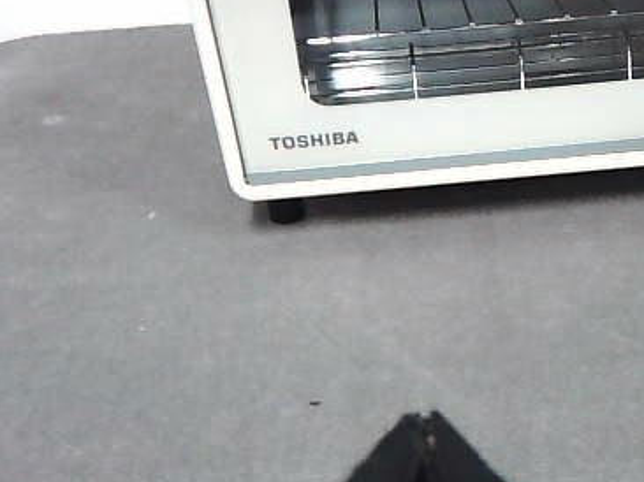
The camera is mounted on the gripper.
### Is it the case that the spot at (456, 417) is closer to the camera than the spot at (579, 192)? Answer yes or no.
yes

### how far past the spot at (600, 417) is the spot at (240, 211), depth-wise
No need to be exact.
~168 millimeters

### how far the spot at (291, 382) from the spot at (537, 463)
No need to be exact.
~102 millimeters

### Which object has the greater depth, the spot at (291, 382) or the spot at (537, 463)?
the spot at (291, 382)

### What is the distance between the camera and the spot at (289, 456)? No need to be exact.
~281 millimeters

